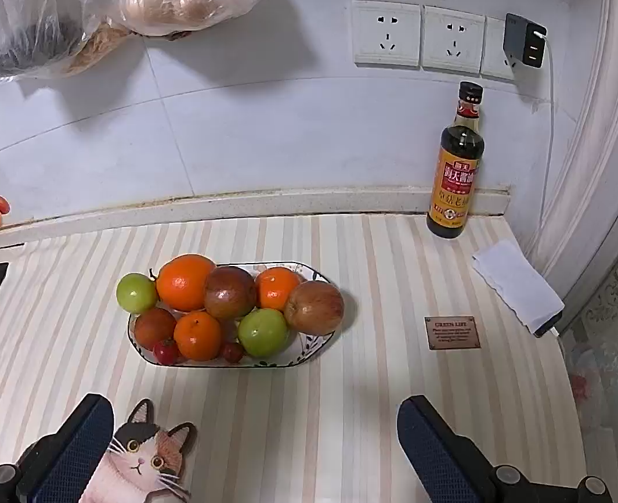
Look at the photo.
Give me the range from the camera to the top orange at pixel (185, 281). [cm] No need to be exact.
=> 41 cm
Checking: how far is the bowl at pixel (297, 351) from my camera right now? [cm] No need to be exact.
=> 41 cm
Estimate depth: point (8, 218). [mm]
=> 565 mm
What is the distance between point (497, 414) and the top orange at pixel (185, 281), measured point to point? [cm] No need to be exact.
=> 41 cm
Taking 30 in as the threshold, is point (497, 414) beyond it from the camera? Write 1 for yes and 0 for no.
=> 0
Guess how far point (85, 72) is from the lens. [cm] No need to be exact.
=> 38 cm
